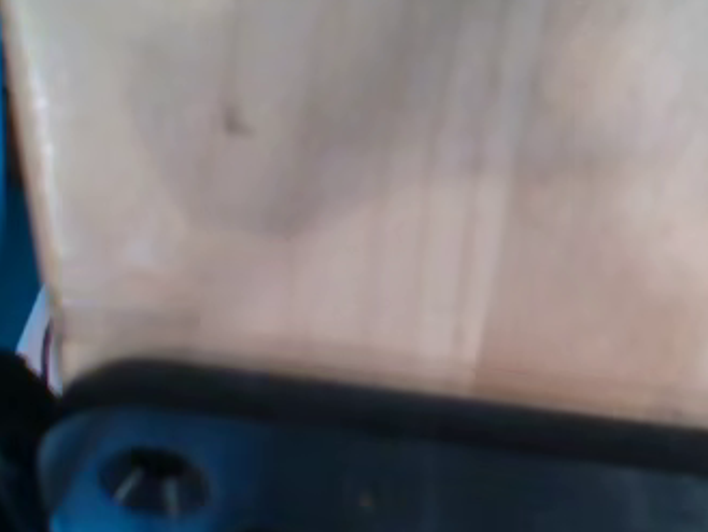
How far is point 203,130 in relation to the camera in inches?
4.61

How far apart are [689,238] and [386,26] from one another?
35 mm

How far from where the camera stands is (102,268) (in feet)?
0.427

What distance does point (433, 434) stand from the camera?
0.443 ft

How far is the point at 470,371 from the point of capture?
0.134 m

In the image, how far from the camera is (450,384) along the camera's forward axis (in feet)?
0.446

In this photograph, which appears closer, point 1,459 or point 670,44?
point 670,44

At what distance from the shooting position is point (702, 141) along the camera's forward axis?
112 millimetres

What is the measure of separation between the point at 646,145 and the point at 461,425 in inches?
1.51

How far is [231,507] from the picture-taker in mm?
145

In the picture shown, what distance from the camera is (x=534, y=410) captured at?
0.449 feet

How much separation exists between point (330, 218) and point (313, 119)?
11 mm

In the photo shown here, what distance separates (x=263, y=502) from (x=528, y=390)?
0.032 meters

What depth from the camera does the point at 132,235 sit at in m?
0.127

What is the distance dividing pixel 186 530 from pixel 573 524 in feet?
0.143

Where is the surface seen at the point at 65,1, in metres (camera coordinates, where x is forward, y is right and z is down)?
(0.110, -0.023, -0.021)

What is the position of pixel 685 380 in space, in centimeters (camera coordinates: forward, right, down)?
(13.2, 3.4, 1.2)

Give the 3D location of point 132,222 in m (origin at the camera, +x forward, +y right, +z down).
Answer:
(0.126, -0.021, -0.004)

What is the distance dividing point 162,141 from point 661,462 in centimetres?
6.0
